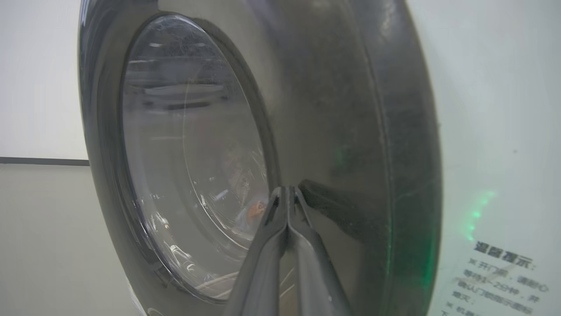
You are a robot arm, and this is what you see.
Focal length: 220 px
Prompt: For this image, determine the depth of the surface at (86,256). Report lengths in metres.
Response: Maybe 0.656 metres.

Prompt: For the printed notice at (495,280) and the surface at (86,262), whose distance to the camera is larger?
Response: It would be the surface at (86,262).

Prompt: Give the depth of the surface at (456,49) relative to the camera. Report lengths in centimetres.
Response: Depth: 6.9 centimetres.

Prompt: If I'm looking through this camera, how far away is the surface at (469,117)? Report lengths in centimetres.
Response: Somewhere near 7.0 centimetres.

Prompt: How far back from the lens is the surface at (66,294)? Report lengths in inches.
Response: Roughly 20.9 inches.

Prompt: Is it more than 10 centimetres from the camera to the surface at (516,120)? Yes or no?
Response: No.

